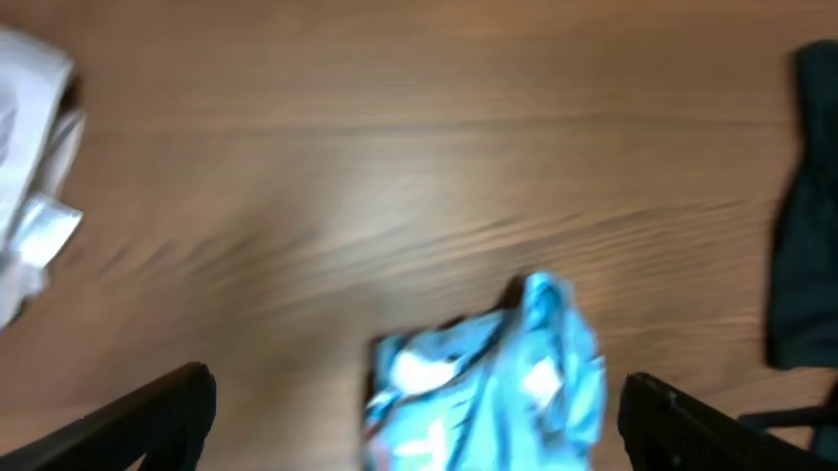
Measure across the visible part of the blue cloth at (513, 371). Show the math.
True size ≈ 19.5 cm
Edges: (376, 371), (604, 371)
Size in pixels = 604 - 376 = 228 px
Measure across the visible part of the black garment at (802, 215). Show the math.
True size ≈ 36.3 cm
Edges: (802, 49), (802, 365)
Size in pixels = 365 - 49 = 316 px
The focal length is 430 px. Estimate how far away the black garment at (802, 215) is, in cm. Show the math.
Distance from the camera = focal length · true size / size in pixels = 430 · 36.3 / 316 = 49.4 cm
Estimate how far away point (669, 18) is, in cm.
45.6
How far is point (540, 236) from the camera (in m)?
0.412
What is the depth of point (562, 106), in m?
0.423
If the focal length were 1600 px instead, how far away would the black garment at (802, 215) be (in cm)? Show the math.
Distance from the camera = focal length · true size / size in pixels = 1600 · 36.3 / 316 = 183.8 cm
